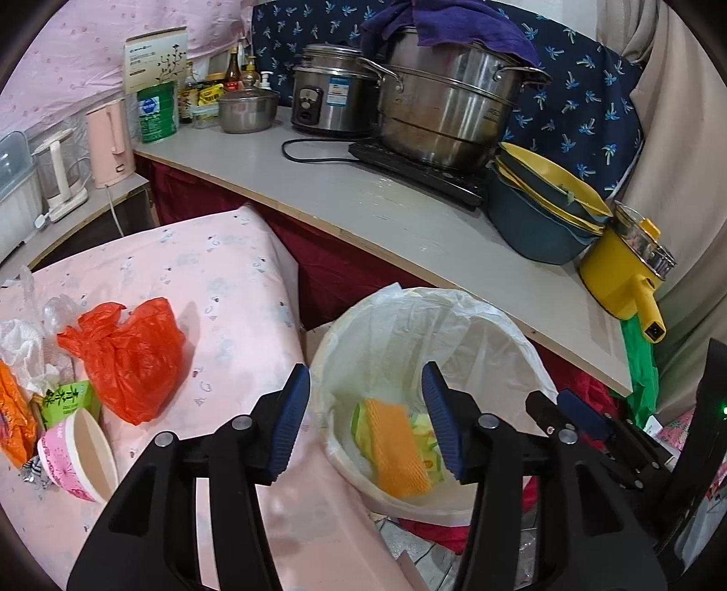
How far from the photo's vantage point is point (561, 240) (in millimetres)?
348

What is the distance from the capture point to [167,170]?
54.1cm

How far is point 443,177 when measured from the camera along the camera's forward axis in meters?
0.45

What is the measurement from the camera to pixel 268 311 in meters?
0.28

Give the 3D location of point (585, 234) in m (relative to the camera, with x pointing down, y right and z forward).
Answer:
(-0.093, 0.343, 0.327)

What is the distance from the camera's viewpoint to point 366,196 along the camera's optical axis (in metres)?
0.43

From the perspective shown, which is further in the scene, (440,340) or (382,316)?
(440,340)

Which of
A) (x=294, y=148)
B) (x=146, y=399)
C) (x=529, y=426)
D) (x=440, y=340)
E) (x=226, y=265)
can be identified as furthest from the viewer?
(x=294, y=148)

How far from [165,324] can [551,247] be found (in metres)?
0.51

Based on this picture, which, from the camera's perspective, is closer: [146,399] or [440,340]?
[146,399]

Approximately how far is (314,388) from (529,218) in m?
0.37

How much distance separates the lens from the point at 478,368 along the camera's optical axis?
0.34 m

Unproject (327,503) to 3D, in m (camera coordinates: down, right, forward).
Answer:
(0.156, -0.028, 0.166)

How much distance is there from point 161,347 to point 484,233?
465 mm

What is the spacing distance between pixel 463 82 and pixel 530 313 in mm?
379

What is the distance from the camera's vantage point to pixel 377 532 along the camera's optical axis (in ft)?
0.53

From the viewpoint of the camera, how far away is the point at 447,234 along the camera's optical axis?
0.40 metres

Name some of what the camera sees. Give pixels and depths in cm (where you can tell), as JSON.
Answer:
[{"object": "red bag", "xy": [125, 359]}, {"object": "table", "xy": [227, 282], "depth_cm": 29.7}]
